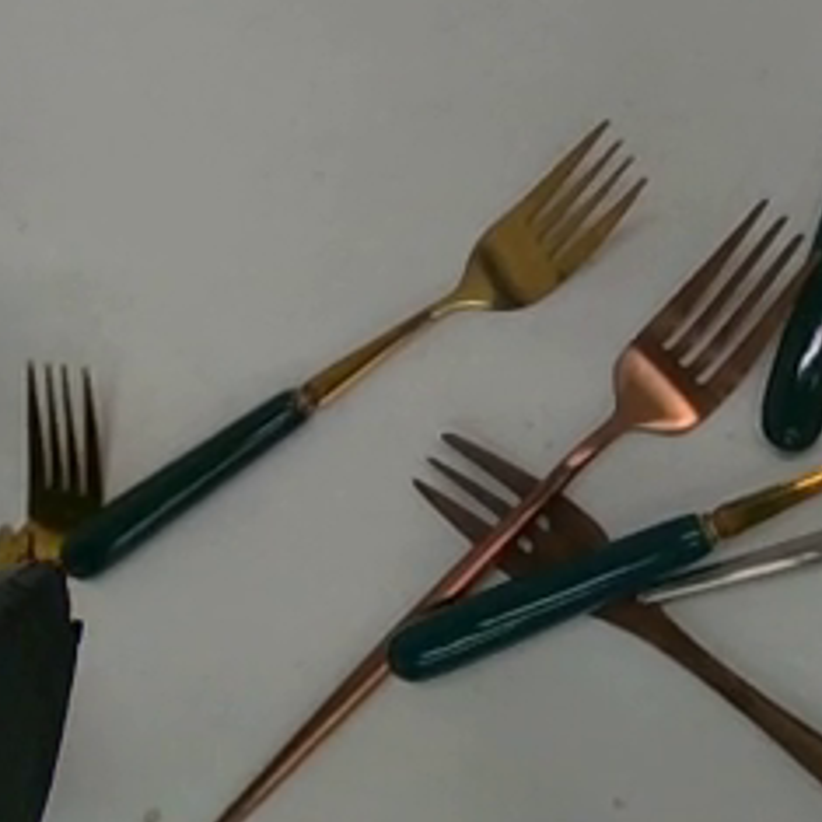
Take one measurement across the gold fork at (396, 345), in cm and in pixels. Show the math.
Physical span ≈ 17.8 cm
Edges: (107, 568), (631, 165)
Span in pixels = sqrt((631 - 107)^2 + (568 - 165)^2) = 661 px
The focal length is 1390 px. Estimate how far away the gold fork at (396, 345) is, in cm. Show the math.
Depth = focal length * physical span / span in pixels = 1390 * 17.8 / 661 = 37.4 cm
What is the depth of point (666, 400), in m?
0.331
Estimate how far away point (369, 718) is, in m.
0.351
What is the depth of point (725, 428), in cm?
33.0
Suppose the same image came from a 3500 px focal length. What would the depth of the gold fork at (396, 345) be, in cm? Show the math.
Depth = focal length * physical span / span in pixels = 3500 * 17.8 / 661 = 94.3 cm
